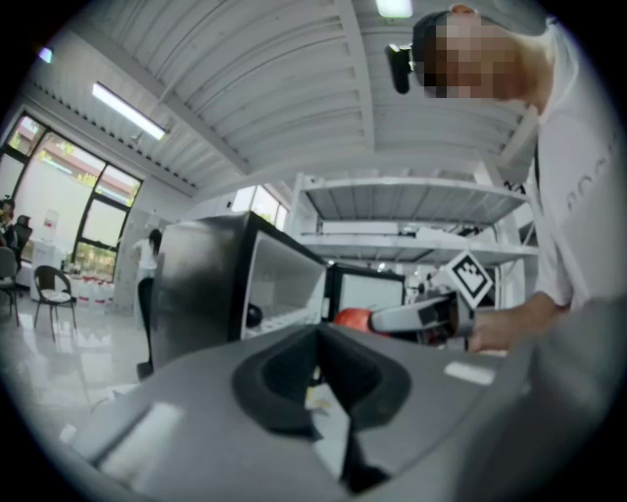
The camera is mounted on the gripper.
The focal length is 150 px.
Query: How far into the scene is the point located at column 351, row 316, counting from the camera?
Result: 17.2 cm
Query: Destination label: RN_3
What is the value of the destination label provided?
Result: The label is RN_3.
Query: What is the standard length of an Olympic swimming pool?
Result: An Olympic swimming pool is 50 metres long.
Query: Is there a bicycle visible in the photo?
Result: No, there is no bicycle visible in the photo.
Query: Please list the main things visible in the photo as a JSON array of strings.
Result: ["person in a white shirt", "shelving unit", "dark box-shaped appliance with an open door", "red object", "black-and-white square marker", "chairs", "windows", "ceiling light", "gripper"]
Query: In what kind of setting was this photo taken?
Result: The photo was taken indoors, in a bright room with a white ceiling and a shiny, pale floor.
